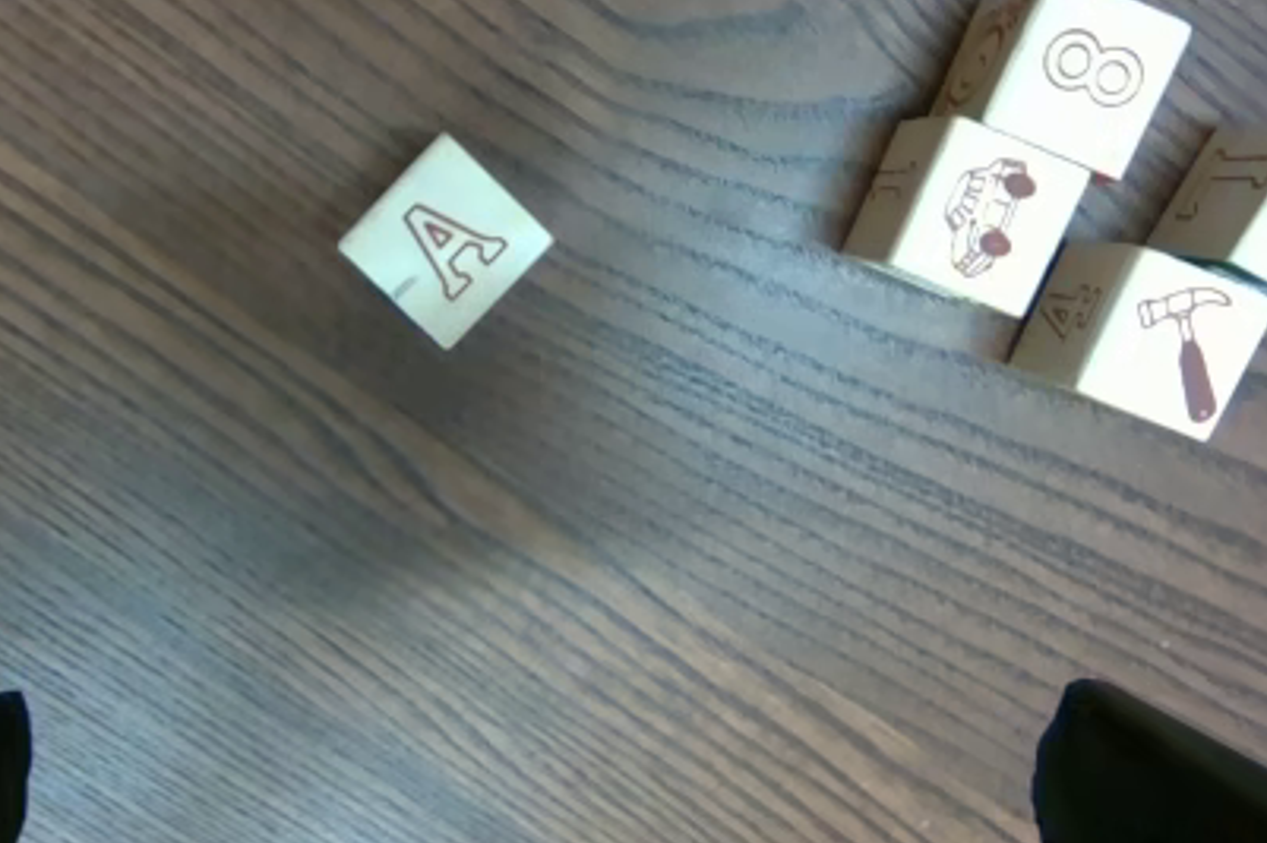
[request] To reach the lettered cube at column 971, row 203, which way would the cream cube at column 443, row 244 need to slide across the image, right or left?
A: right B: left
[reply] A
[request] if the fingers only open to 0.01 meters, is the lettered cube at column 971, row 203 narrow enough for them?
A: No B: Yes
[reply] A
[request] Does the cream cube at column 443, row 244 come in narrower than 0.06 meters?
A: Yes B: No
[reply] A
